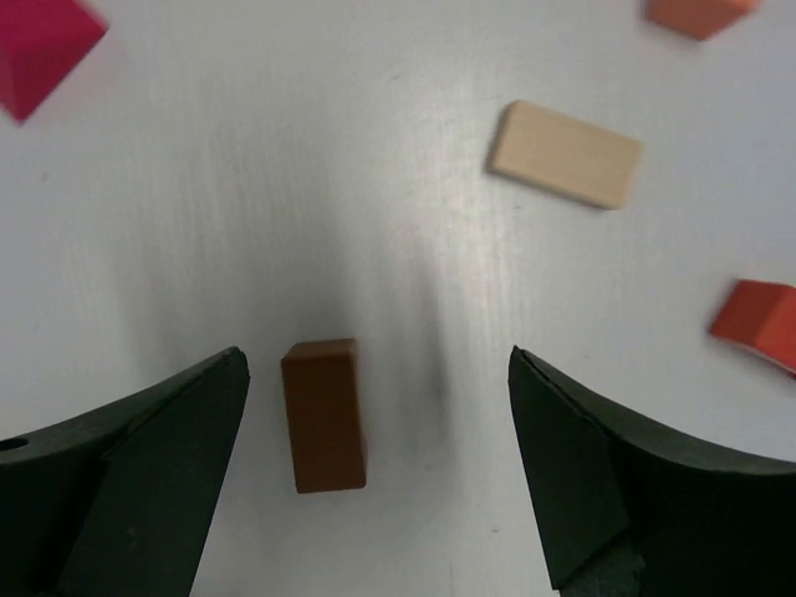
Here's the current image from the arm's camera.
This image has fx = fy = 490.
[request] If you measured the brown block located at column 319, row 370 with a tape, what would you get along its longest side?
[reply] That's around 6.2 cm.
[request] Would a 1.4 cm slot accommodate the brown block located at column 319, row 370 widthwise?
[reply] no
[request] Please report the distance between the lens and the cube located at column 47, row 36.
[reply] I'd say 19.1 cm.
